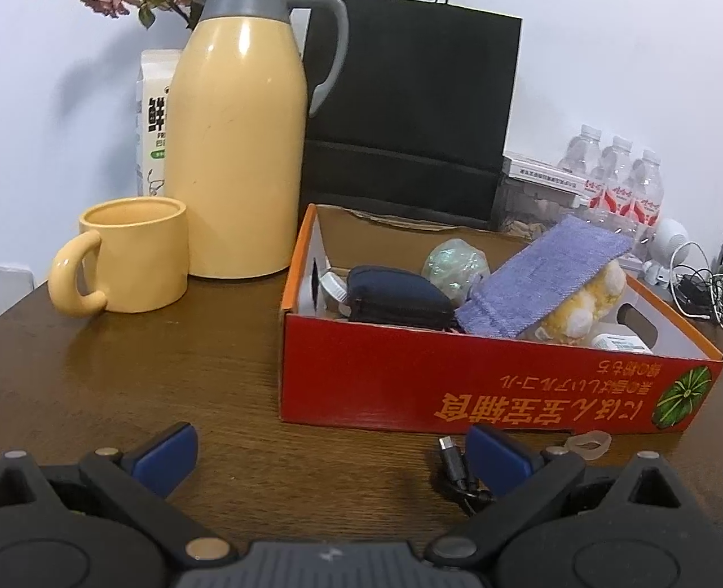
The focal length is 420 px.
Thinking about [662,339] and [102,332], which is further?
[662,339]

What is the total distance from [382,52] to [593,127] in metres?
0.35

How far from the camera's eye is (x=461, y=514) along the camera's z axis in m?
0.18

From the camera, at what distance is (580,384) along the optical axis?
21.9 centimetres

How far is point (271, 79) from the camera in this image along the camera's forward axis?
327 mm

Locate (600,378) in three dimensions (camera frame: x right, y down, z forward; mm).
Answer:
(144, 48, 219)

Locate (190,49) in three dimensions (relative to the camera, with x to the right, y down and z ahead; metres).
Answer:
(-0.147, -0.222, 0.309)

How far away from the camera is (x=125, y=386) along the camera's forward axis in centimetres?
22.8

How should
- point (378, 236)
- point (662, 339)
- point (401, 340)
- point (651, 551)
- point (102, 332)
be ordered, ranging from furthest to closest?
point (378, 236), point (662, 339), point (102, 332), point (401, 340), point (651, 551)

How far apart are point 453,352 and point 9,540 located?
0.19 meters

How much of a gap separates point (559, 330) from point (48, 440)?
330 millimetres

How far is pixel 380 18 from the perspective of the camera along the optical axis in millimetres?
420

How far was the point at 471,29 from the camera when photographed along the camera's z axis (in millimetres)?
411

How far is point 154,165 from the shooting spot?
1.365 feet

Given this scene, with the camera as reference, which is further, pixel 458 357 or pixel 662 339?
pixel 662 339

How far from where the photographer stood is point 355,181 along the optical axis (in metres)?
0.49

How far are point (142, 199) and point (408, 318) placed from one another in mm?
266

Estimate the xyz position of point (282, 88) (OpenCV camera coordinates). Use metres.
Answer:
(-0.067, -0.183, 0.336)

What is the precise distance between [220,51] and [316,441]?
1.043 ft

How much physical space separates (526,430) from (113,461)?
0.23 m

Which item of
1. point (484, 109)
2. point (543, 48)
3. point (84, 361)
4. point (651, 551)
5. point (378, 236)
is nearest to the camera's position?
point (651, 551)

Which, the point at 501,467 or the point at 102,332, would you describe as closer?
the point at 501,467

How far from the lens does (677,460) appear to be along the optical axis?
8.87 inches
